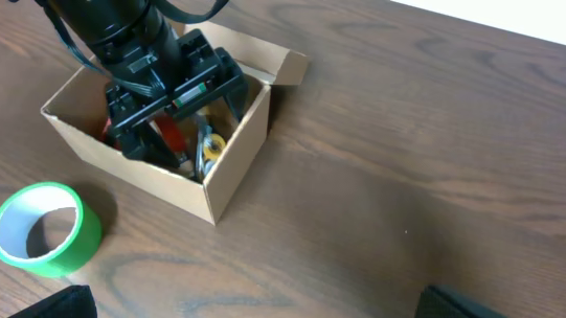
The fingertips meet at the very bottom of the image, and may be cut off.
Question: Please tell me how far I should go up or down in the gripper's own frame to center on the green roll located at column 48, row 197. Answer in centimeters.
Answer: 9.2 down

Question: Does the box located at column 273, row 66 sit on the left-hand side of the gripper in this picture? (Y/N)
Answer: N.

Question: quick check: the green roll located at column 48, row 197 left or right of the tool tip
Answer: left

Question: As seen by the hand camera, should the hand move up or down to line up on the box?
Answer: up

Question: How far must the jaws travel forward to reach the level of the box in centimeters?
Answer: 32.2

